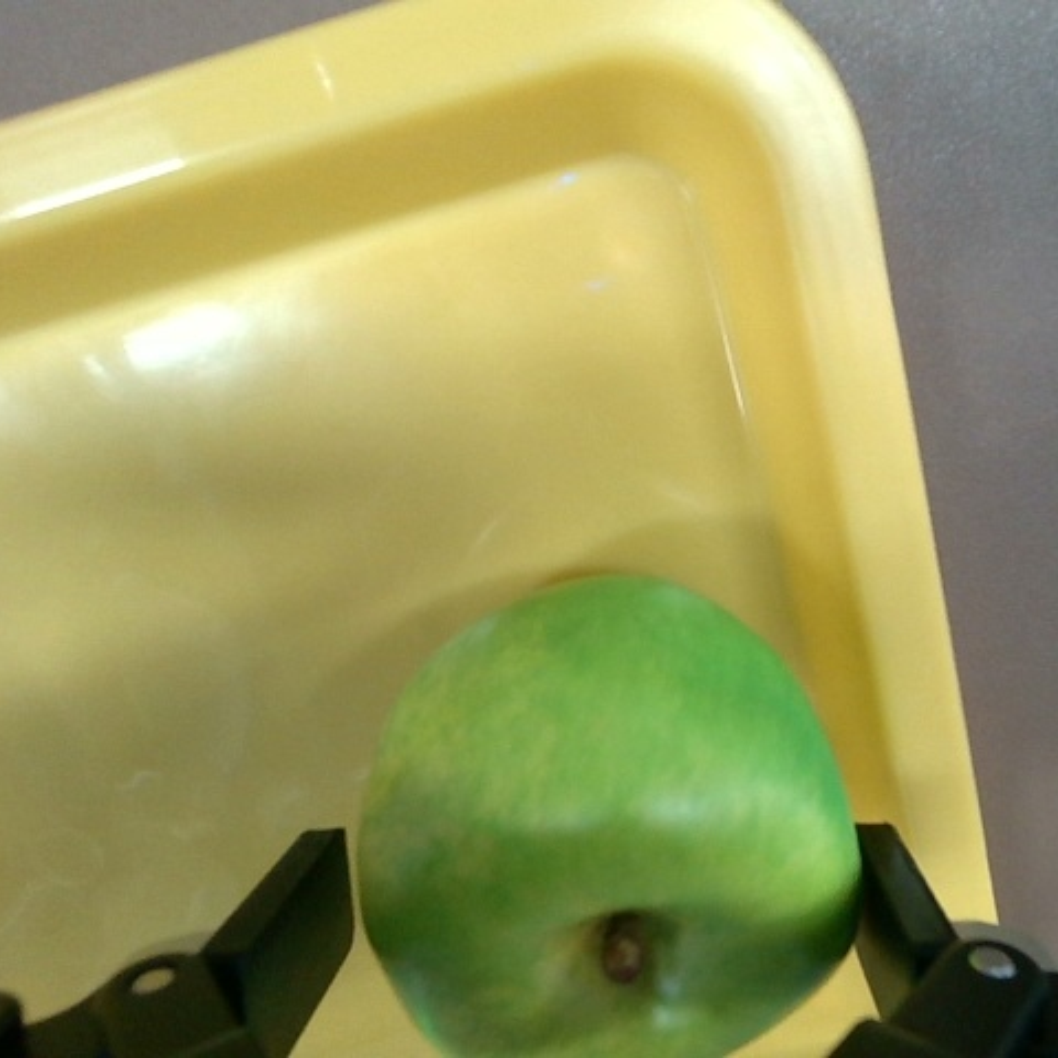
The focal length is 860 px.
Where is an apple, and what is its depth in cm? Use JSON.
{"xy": [611, 847], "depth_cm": 11.1}
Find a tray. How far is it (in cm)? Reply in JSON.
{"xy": [380, 320], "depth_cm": 15.2}
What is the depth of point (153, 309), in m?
0.150
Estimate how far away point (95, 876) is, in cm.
18.9
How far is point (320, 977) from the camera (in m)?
0.135
